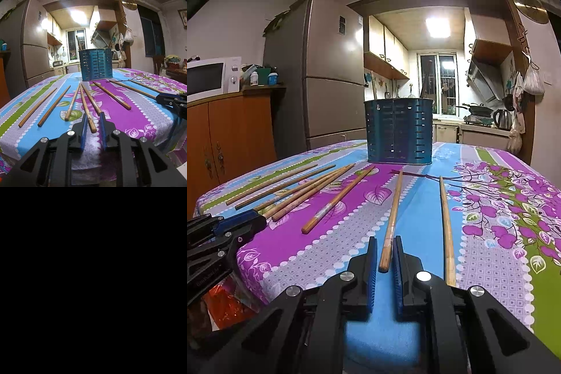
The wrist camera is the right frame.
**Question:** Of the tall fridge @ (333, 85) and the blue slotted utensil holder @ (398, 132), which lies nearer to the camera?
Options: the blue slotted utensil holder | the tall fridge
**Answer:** the blue slotted utensil holder

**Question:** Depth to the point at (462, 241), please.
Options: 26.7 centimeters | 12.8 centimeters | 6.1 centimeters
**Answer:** 12.8 centimeters

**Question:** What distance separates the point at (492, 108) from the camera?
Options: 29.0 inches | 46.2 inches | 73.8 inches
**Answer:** 73.8 inches

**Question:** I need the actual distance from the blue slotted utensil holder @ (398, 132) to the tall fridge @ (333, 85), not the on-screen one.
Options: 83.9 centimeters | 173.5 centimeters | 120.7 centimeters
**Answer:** 83.9 centimeters

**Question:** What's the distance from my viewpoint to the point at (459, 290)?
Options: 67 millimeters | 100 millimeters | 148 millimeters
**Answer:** 67 millimeters

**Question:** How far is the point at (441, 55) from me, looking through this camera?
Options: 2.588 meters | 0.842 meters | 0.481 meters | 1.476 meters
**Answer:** 2.588 meters

